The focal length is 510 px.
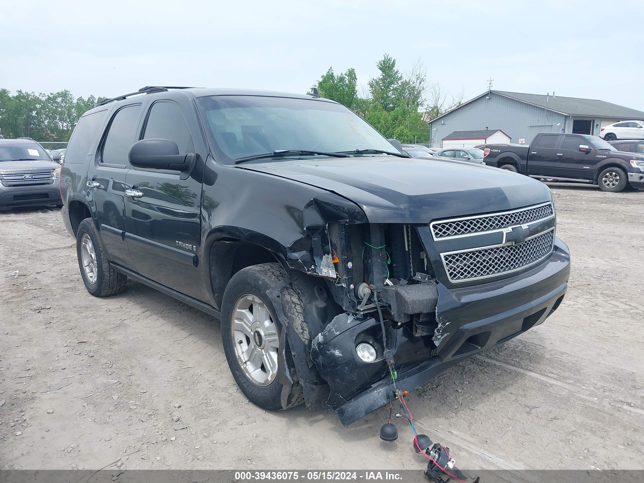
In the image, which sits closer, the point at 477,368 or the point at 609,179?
the point at 477,368

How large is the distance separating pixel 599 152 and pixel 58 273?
1508 cm

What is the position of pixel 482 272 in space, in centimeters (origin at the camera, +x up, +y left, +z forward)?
(-17, -85, 273)

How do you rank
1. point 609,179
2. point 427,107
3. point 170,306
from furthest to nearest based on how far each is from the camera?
point 427,107, point 609,179, point 170,306

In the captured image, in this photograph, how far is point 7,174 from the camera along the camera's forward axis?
12.5 metres

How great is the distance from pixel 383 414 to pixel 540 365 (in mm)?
1321

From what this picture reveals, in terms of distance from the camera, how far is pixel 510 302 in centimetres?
279

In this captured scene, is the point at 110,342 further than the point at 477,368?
Yes

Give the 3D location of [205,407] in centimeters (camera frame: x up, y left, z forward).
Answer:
(-104, 73, 321)

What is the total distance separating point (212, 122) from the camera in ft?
12.1

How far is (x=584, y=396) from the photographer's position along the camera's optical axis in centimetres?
323

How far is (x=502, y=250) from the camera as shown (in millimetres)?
2816

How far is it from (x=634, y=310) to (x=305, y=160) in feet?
11.4

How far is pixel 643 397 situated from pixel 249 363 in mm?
2472

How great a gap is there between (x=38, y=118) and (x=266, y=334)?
3407 inches

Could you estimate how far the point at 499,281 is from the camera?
9.24 feet

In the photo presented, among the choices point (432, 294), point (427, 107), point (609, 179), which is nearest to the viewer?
point (432, 294)

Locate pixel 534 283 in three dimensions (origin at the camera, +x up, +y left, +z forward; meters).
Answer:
(-0.24, -1.22, 2.94)

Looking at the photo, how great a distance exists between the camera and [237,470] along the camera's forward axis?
2604 mm

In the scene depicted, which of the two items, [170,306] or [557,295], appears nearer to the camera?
[557,295]

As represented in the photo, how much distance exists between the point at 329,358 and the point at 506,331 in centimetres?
105

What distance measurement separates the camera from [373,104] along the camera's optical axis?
193ft

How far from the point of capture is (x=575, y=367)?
143 inches
